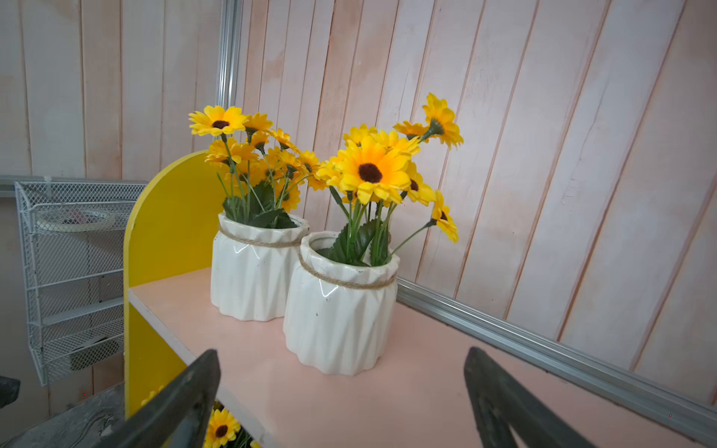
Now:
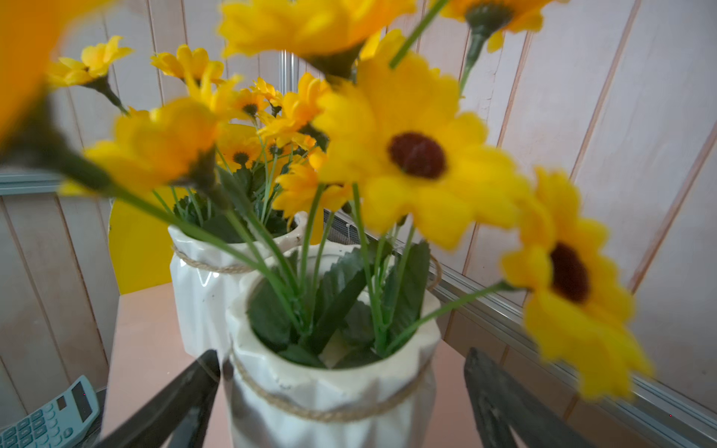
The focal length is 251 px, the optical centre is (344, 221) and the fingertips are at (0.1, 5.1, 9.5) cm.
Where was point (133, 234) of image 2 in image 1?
[148, 238]
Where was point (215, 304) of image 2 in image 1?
[265, 269]
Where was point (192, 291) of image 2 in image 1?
[245, 262]
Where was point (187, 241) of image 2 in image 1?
[245, 226]
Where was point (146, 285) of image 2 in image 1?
[157, 277]
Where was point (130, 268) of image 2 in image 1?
[143, 264]
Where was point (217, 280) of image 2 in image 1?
[266, 253]
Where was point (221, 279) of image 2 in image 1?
[269, 252]
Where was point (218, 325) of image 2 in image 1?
[264, 287]
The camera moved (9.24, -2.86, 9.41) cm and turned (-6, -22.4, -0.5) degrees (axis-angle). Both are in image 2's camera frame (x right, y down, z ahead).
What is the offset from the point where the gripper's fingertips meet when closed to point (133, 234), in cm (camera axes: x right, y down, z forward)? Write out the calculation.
In image 1: (148, 238)
Lens distortion: small
Without the rotation = (148, 238) rotated by (6, 22.4, 0.5) degrees = (274, 210)
Shift in x = 274 − 133 = 141 px
Pixels from centre = 274 − 344 = -70 px
Depth = (focal length × move right − pixels from centre × move ahead) ÷ shift = (251 × 9.24 − (-70) × 9.41) ÷ 141 = (2319.24 − (-658.7)) ÷ 141 = 2977.94 ÷ 141 = 21.1 cm
Right of the camera = (x − centre x) × depth ÷ focal length = (133 − 344) × 21.1 ÷ 251 = -17.7 cm
Down from the camera = (y − centre y) × depth ÷ focal length = (234 − 221) × 21.1 ÷ 251 = 1.1 cm
From the fingertips = (right, down, depth) − fingertips = (-17.7, 1.1, 21.1) − (0.1, 5.1, 9.5) = (-17.8, -4.0, 11.6) cm
Between the fingers? no
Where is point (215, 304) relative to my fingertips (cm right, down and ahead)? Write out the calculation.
In image 1: (265, 269)
Lens distortion: small
Without the rotation = (265, 269) rotated by (6, 22.4, 0.5) degrees = (366, 240)
Shift in x = 366 − 215 = 151 px
Pixels from centre = 366 − 344 = 22 px
Depth = (focal length × move right − pixels from centre × move ahead) ÷ shift = (251 × 9.24 − 22 × 9.41) ÷ 151 = (2319.24 − 207.02) ÷ 151 = 2112.22 ÷ 151 = 14.0 cm
Right of the camera ≈ -7.2 cm
Down from the camera ≈ 4.3 cm
From the fingertips = (right, down, depth) − fingertips = (-7.2, 4.3, 14.0) − (0.1, 5.1, 9.5) = (-7.3, -0.8, 4.5) cm
Between the fingers? no
